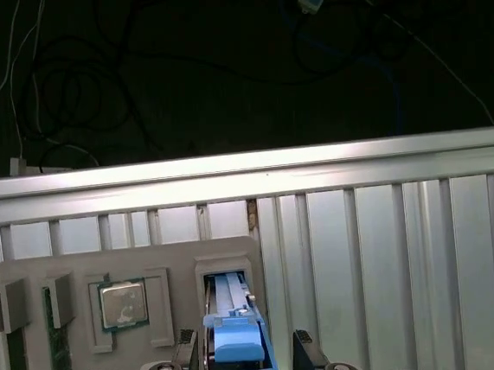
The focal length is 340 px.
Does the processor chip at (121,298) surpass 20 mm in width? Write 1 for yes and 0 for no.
1
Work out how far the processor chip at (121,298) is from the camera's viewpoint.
About 0.257 m.
